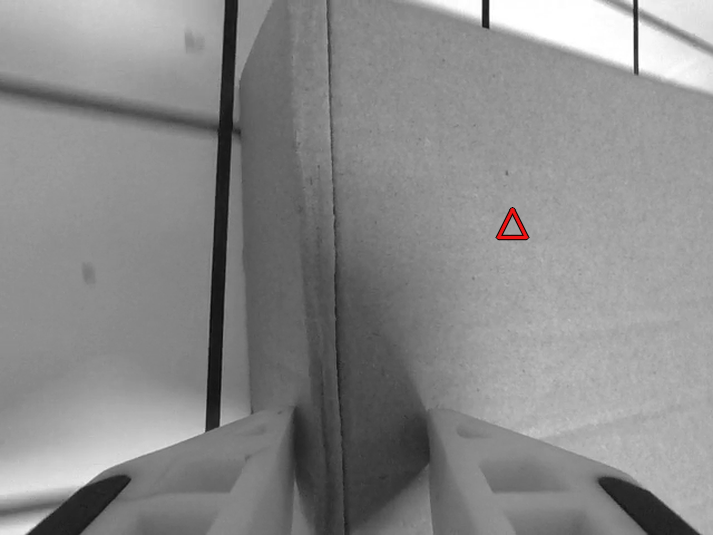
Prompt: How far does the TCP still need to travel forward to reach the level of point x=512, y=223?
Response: 0.046 metres

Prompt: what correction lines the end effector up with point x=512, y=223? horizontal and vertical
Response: Right 0.042 metres and up 0.030 metres

